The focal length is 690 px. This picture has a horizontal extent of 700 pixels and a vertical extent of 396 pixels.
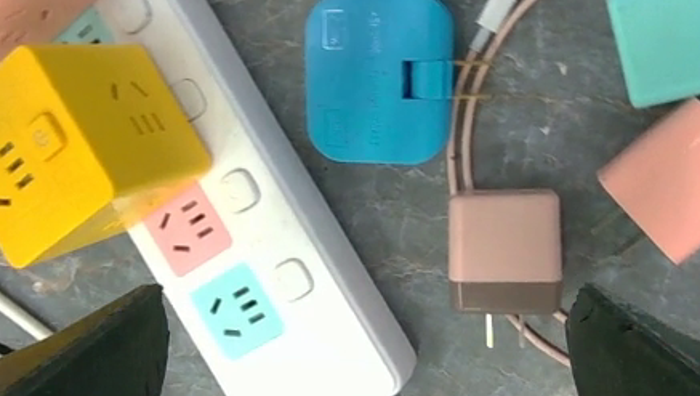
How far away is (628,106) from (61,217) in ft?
0.67

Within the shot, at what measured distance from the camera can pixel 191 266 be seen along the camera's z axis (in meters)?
0.29

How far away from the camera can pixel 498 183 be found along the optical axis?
0.903 feet

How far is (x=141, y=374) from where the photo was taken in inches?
5.12

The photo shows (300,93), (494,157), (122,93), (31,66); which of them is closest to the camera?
(31,66)

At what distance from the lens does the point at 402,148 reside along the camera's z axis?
26.9 cm

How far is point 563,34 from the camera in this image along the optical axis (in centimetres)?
25.7

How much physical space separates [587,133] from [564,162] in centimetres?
1.4

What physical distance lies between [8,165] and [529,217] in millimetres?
182

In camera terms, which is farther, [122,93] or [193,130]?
[193,130]

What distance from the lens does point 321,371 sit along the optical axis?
283 mm

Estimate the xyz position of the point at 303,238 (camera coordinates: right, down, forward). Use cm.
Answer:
(-1.8, 1.6, 27.4)

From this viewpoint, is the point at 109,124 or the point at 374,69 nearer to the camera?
the point at 109,124

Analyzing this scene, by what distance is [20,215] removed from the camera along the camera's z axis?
24.3cm

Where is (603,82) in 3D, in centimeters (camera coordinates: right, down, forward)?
(9.4, -4.3, 25.5)

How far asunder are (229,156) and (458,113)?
9.3 centimetres

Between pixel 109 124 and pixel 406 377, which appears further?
pixel 406 377

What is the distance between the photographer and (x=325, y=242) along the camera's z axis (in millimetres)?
279

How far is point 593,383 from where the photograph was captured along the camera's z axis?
130 millimetres

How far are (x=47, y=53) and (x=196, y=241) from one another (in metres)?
0.10

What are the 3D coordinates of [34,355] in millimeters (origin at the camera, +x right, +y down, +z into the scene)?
(-47, 24, 104)

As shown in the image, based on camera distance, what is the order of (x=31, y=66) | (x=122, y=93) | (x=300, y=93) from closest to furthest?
(x=31, y=66)
(x=122, y=93)
(x=300, y=93)

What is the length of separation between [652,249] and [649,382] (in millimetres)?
172
